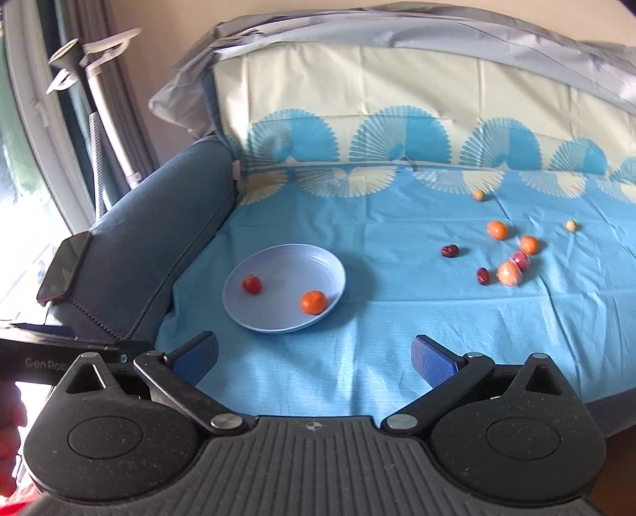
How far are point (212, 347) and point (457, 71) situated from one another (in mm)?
813

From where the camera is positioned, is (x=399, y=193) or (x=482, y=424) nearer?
(x=482, y=424)

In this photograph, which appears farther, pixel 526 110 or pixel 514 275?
pixel 526 110

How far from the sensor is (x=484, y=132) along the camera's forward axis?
0.64m

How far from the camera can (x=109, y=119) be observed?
68.5 centimetres

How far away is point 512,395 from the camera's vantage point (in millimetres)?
59

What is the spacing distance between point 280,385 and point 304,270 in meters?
0.21

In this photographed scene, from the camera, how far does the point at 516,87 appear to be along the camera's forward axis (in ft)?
1.81

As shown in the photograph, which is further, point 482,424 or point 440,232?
point 440,232

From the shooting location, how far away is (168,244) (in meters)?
0.52

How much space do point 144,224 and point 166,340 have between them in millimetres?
224

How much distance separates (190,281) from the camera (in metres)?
0.53

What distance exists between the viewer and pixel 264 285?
497 mm

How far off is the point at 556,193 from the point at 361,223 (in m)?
0.55

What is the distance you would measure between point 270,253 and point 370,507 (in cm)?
51.5

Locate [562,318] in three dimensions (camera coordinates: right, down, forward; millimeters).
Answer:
(376, 79, 331)

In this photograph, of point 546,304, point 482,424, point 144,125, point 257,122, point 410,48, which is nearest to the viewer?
point 482,424

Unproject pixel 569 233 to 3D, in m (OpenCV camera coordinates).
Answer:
(0.545, -0.069, 0.461)

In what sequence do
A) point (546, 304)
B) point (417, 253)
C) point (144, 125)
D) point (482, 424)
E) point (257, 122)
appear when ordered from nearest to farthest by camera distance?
point (482, 424), point (546, 304), point (417, 253), point (257, 122), point (144, 125)

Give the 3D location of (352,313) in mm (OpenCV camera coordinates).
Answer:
(55, 69, 429)

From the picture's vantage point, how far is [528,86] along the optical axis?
538 millimetres

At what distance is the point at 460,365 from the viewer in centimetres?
8.8

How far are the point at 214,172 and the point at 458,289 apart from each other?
2.018 ft
